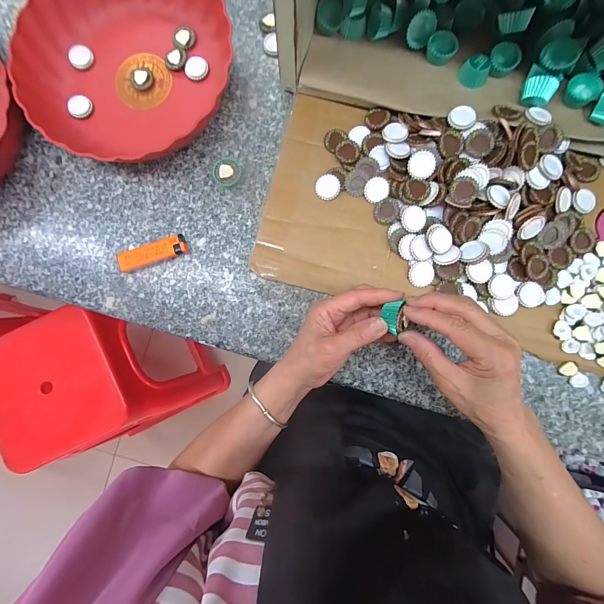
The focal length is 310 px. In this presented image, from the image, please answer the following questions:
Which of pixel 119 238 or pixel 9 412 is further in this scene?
pixel 9 412

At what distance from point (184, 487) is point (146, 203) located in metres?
0.316

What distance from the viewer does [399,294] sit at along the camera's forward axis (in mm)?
287

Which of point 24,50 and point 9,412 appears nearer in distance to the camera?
point 24,50

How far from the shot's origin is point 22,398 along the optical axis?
63.3 cm

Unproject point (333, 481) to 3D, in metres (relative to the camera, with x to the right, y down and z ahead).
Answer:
(0.028, 0.156, 0.268)

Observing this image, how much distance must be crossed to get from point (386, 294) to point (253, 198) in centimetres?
19.8

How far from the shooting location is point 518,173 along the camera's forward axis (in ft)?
1.052

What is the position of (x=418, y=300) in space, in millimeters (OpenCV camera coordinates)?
(101, -1, 267)

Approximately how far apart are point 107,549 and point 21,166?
0.434m

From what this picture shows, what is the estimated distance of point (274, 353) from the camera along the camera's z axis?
35.9cm

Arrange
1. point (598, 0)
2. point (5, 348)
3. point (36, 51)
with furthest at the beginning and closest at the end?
point (5, 348) → point (36, 51) → point (598, 0)

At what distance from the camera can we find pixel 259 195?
37.0cm

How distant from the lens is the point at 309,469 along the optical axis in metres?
0.311

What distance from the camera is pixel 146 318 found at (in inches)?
14.44

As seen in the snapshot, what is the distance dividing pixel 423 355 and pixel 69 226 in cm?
42.9

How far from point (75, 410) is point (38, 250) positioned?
17.74 inches

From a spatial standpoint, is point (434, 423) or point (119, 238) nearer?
point (119, 238)

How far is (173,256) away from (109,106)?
20.9cm

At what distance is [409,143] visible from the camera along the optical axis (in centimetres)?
34.3

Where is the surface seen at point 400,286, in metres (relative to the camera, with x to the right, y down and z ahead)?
(0.111, -0.018, 0.346)

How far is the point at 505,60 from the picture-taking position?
0.339 metres

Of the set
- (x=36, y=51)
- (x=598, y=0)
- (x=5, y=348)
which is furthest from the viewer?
(x=5, y=348)
